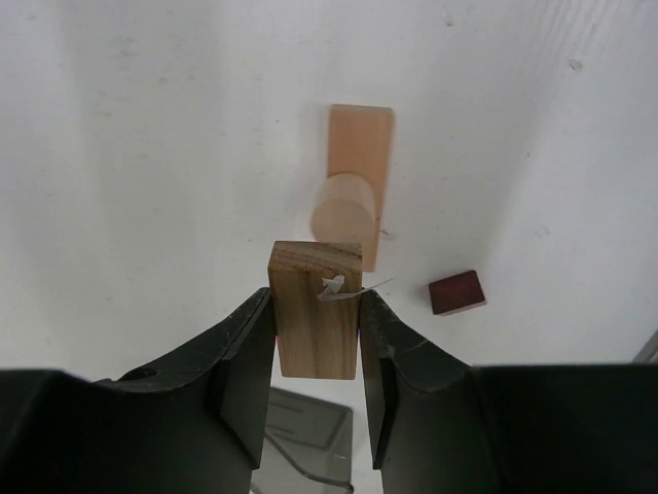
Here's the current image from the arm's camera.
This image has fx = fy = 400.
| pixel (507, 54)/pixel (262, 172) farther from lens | pixel (262, 172) |
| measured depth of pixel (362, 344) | 13.0cm |
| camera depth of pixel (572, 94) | 18.3cm |
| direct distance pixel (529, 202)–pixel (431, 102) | 7.7cm |
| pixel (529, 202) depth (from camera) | 21.3cm |
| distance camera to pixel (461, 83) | 18.5cm |
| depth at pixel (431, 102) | 19.1cm |
